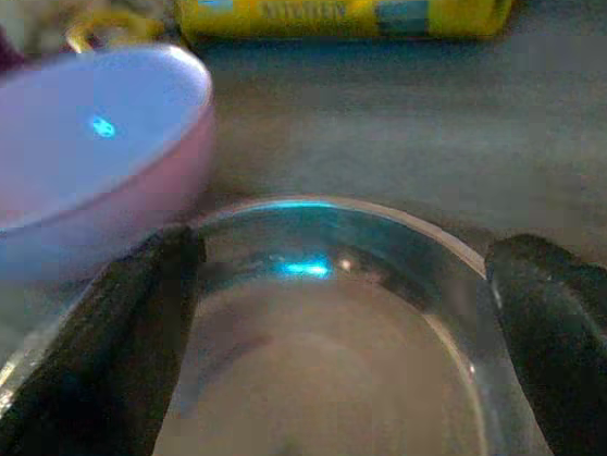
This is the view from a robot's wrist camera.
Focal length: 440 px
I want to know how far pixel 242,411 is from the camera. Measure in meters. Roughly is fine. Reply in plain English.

The estimated depth of pixel 242,411 from the camera is 0.13 meters.

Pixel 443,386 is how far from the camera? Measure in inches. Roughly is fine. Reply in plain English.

The range from the camera to pixel 443,386 is 5 inches.

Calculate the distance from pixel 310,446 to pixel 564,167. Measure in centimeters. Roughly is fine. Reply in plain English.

A string stretched from pixel 310,446 to pixel 564,167 would measure 15 centimeters.

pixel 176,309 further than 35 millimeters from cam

yes

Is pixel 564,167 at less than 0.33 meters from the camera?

yes

